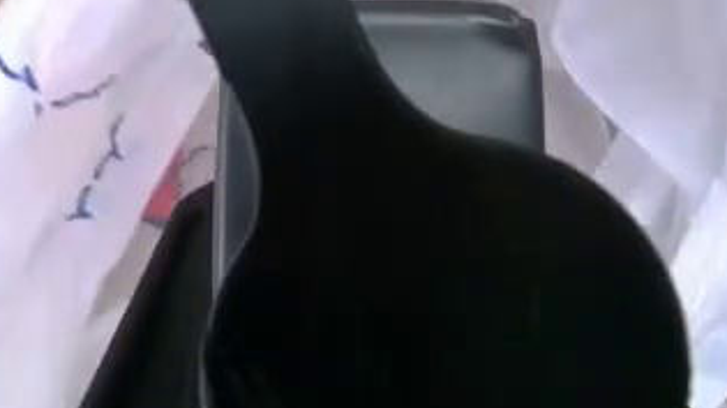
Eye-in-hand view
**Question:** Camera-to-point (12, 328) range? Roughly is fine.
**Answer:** Depth: 0.22 meters.

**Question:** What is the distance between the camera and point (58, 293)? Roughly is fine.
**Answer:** It's 0.24 meters away.

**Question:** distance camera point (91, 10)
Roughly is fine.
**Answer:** Roughly 0.18 meters from the viewpoint.

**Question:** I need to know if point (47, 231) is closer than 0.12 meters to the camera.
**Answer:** No

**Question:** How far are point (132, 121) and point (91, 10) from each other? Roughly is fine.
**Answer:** That's roughly 0.07 meters.

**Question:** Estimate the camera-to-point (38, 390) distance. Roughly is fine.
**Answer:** Approximately 0.23 meters.

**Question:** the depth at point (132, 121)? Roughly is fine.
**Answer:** Roughly 0.24 meters from the viewpoint.

